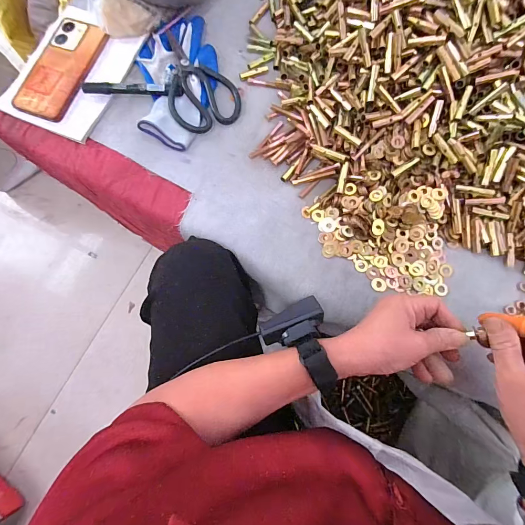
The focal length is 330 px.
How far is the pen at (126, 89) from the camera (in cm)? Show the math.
Edges: (81, 88), (181, 90)
Actual size across the view ~ 14.3 cm
Size in pixels = sqrt((181 - 81)**2 + (90 - 88)**2) = 100 px
Distance = focal length * actual size / size in pixels = 330 * 14.3 / 100 = 47.2 cm
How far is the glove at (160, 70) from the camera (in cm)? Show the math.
Edges: (198, 15), (158, 140)
Actual size across the view ~ 18.9 cm
Size in pixels = sqrt((198 - 158)**2 + (140 - 15)**2) = 131 px
Distance = focal length * actual size / size in pixels = 330 * 18.9 / 131 = 47.6 cm
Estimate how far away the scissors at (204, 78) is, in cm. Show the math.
Edges: (166, 34), (240, 97)
Actual size across the view ~ 14.1 cm
Size in pixels = sqrt((240 - 166)**2 + (97 - 34)**2) = 97 px
Distance = focal length * actual size / size in pixels = 330 * 14.1 / 97 = 48.0 cm
